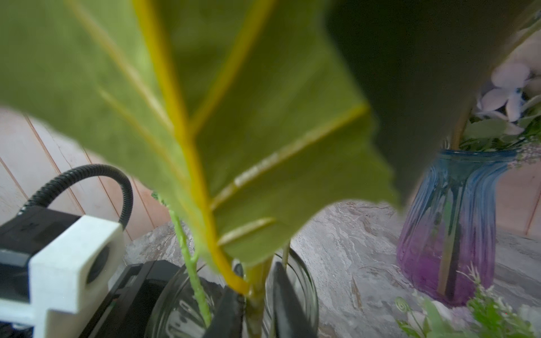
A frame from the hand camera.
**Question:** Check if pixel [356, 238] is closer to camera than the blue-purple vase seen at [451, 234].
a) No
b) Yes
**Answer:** a)

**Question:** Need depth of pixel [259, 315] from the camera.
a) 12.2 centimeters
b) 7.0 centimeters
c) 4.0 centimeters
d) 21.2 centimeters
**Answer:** b)

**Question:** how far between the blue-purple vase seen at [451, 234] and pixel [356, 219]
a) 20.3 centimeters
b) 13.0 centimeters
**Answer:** a)

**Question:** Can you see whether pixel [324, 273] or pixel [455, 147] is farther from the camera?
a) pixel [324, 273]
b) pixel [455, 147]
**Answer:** a)

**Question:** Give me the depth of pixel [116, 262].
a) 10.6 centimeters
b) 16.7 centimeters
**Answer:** a)

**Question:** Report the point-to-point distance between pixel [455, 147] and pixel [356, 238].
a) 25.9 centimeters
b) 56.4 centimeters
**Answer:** a)

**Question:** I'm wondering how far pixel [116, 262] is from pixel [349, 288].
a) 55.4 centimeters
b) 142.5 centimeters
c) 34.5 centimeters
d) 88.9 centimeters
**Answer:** c)

